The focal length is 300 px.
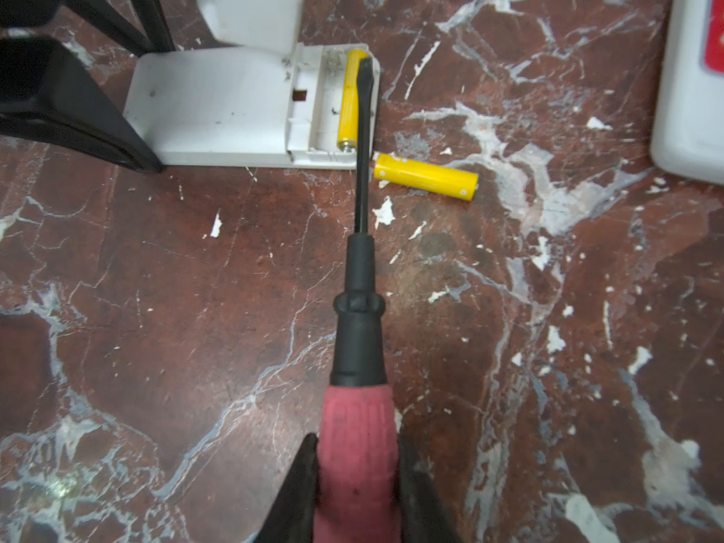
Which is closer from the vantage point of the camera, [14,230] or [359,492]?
[359,492]

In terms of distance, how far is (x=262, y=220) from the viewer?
0.147m

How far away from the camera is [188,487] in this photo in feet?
0.420

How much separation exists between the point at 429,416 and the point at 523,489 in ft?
0.127

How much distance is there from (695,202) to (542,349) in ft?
0.258

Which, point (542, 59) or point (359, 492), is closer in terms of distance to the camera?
point (359, 492)

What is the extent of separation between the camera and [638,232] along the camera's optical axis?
12.2cm

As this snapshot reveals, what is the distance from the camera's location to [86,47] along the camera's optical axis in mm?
188

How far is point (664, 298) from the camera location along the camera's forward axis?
11.7 centimetres

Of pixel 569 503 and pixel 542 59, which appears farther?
pixel 542 59

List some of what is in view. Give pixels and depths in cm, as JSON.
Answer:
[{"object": "white remote", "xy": [211, 107], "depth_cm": 14.2}, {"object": "yellow battery", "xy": [426, 178], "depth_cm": 13.0}]

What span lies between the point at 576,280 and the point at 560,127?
0.062m

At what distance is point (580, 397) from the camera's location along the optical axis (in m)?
0.114

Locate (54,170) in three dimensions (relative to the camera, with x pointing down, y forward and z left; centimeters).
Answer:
(-5.5, 17.3, 17.9)

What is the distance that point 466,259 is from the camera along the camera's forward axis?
130 mm

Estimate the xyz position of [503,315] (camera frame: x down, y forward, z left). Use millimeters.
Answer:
(16, 123, -56)

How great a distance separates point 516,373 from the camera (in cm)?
11.9

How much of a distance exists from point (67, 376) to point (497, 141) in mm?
230
